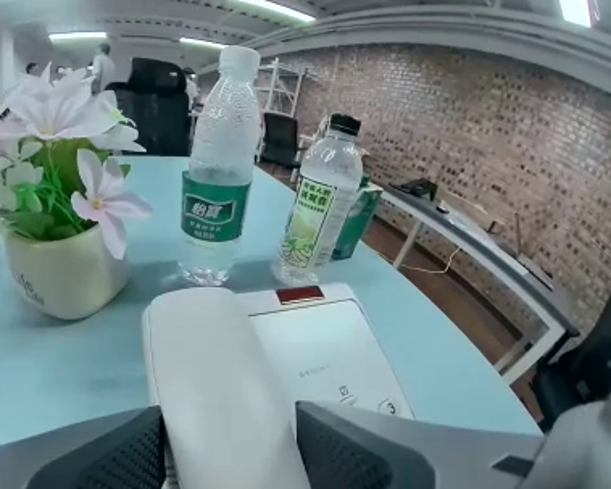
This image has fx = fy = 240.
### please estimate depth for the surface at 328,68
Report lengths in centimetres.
That's 382.7 cm.

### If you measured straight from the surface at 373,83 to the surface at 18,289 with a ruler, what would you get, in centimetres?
The distance is about 418.2 cm.

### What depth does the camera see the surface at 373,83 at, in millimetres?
Close to 3354 mm.

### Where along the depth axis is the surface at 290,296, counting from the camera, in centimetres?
It's roughly 16.7 cm from the lens.

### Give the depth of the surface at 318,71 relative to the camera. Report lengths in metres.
Roughly 3.974 m from the viewpoint.

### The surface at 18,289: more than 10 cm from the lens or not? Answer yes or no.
Yes

